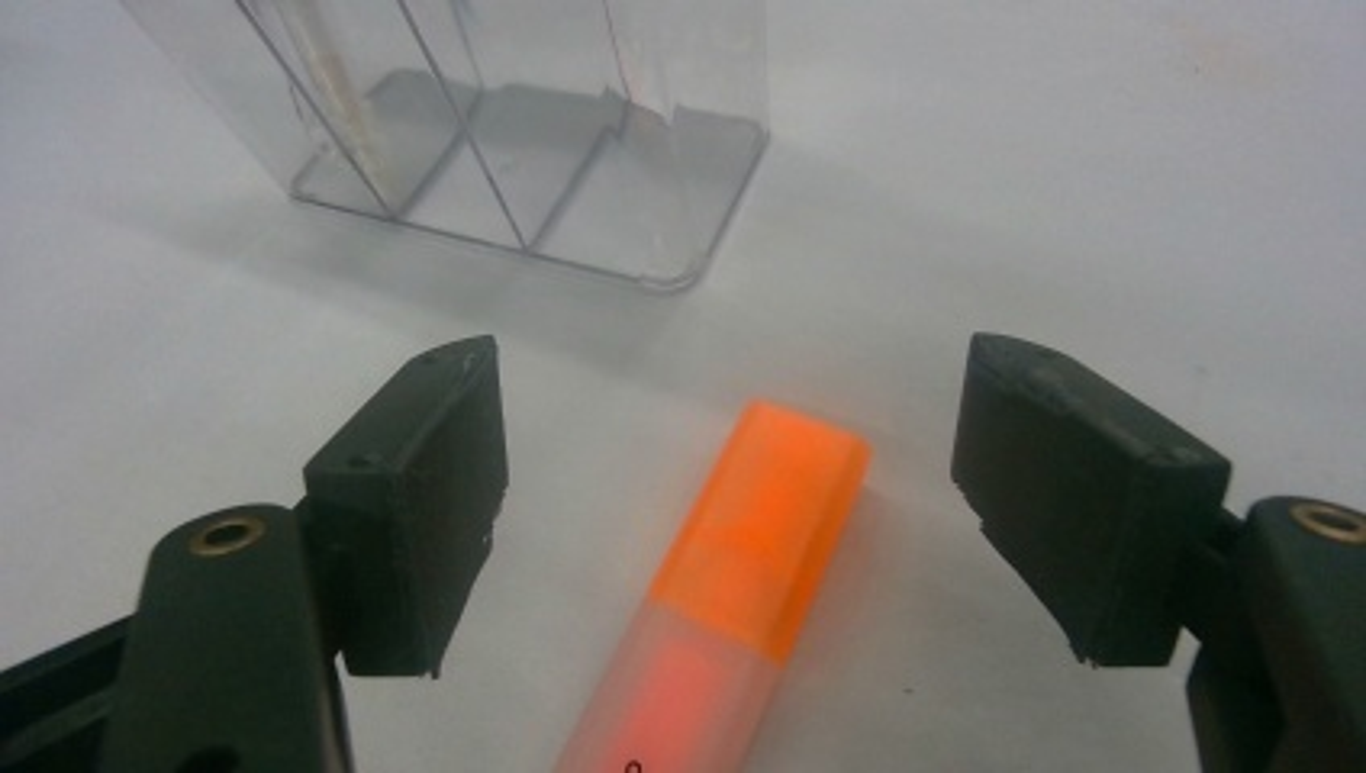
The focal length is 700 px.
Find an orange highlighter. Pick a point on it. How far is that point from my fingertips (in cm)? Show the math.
Where the fingertips would meet: pixel (737, 427), depth ≈ 11.2 cm
Orange highlighter: pixel (671, 716), depth ≈ 10.2 cm
Forward = object depth - fingertip depth = 10.2 - 11.2 = -1.0 cm
Right of the fingertips ≈ -1.0 cm
Down from the fingertips ≈ 4.2 cm
Total distance = sqrt(forward^2 + right^2 + down^2) = sqrt((-1.0)^2 + (-1.0)^2 + 4.2^2) = 4.4 cm
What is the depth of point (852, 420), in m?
0.138
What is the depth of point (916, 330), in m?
0.147
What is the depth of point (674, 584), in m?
0.111
